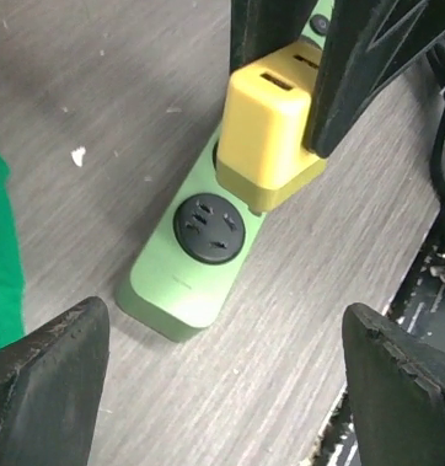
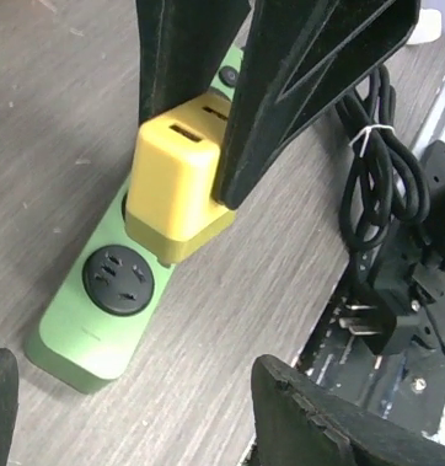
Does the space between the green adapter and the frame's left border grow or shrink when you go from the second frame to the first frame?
grow
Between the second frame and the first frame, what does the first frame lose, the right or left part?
right
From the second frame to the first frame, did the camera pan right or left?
left
